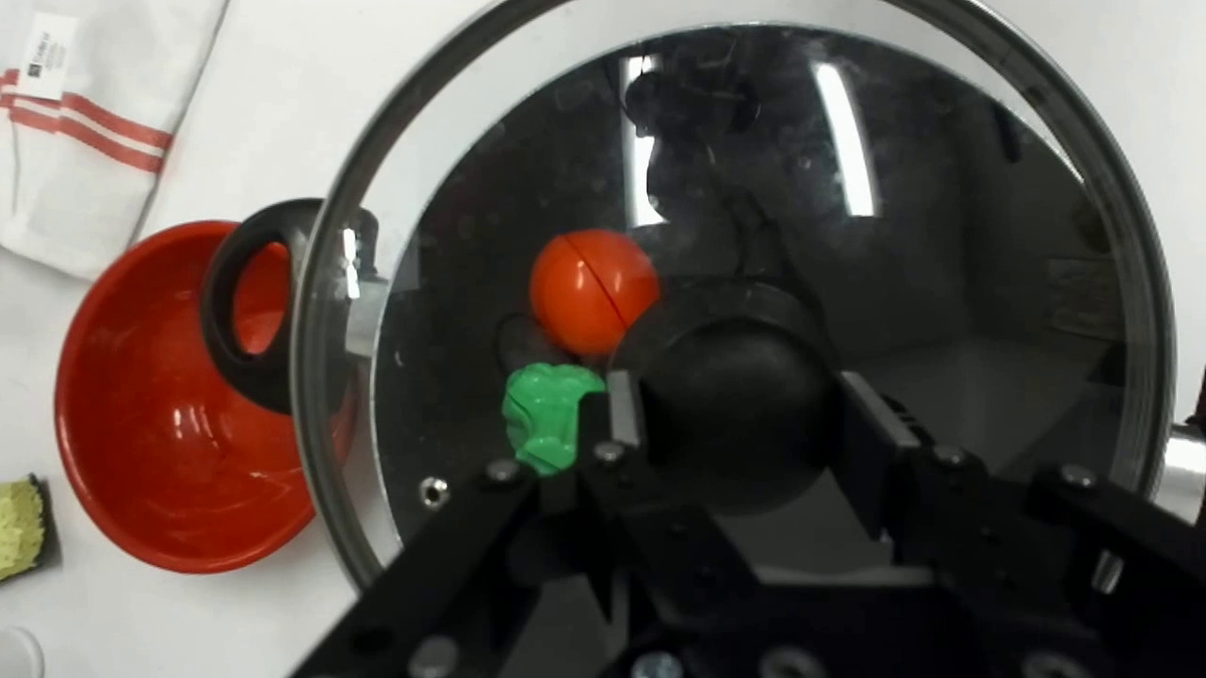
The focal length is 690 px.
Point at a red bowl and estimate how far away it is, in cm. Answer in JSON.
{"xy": [177, 453], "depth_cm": 36.1}
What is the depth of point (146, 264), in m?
0.328
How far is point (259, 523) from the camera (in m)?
0.327
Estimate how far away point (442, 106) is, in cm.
21.7
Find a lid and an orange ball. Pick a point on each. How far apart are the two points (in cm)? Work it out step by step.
Lid: at (634, 175), depth ≈ 21.0 cm
Orange ball: at (592, 290), depth ≈ 21.3 cm
Offset in the image plane ≈ 3.7 cm
Depth offset = 21.3 - 21.0 = 0.3 cm
Straight-line distance = sqrt(offset in the image plane^2 + depth offset^2) = sqrt(3.7^2 + 0.3^2) = 3.7 cm
